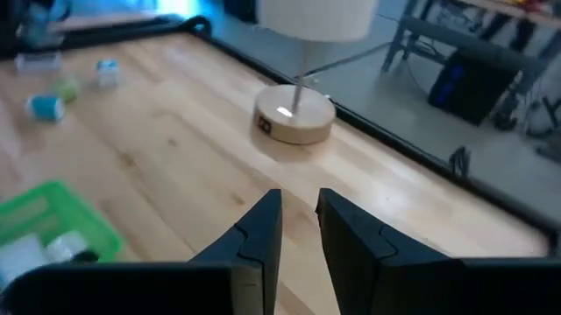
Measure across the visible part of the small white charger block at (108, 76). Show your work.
Actual size ~ 4.6 cm
Opposite edges: (108, 59), (108, 86)
Apparent size = 86 - 59 = 27 px
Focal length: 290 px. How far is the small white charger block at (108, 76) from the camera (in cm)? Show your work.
Depth = focal length * actual size / apparent size = 290 * 4.6 / 27 = 49.4 cm
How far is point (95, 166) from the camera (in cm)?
36.4
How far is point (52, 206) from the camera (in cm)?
27.7
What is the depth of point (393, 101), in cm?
263.3
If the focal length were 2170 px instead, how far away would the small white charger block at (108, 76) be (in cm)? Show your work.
Depth = focal length * actual size / apparent size = 2170 * 4.6 / 27 = 369.7 cm
